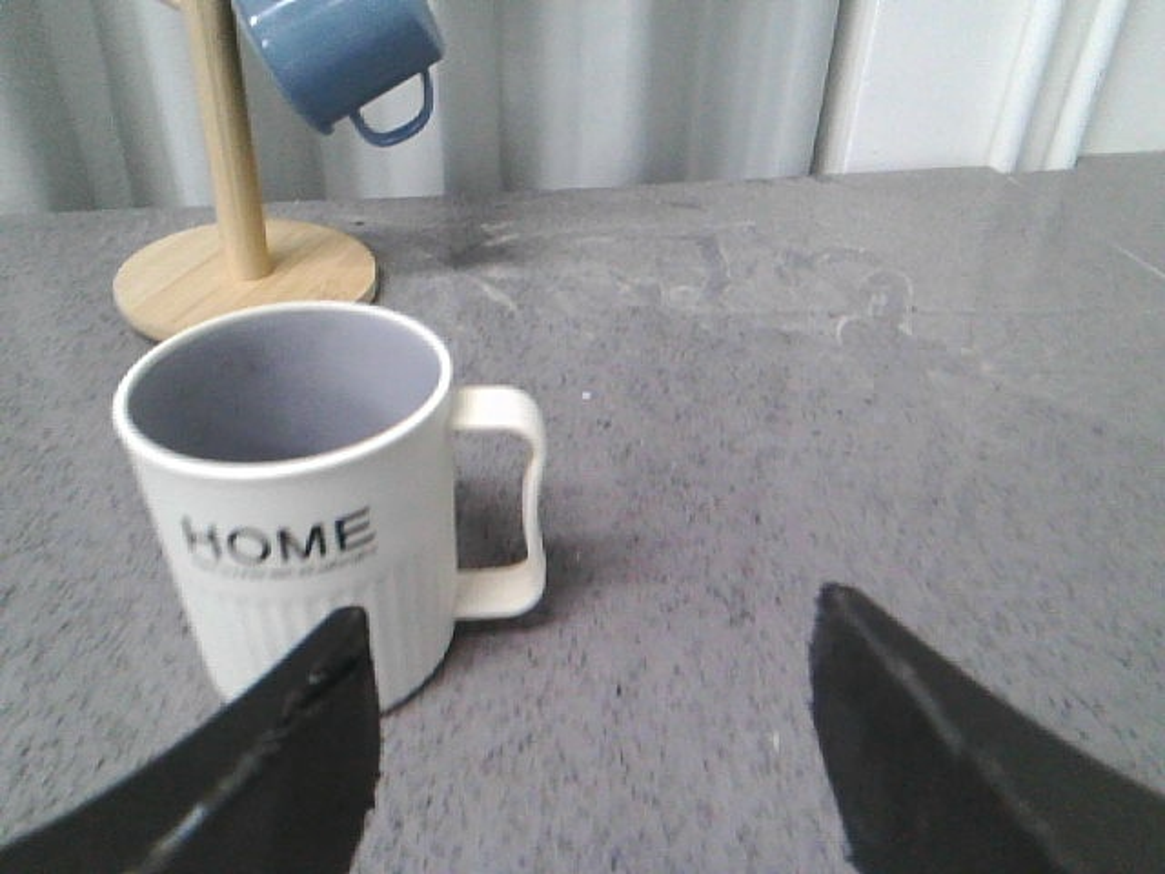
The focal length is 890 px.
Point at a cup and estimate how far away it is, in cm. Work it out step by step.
Location: (284, 428)
Edges: (283, 304), (426, 678)
Span in the image = sqrt((426 - 283)**2 + (678 - 304)**2) = 400 px
True span ~ 11.5 cm
Distance from the camera = focal length * true span / span in the image = 890 * 11.5 / 400 = 25.6 cm
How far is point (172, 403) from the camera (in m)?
0.23
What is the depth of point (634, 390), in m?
0.40
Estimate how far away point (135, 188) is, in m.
0.58
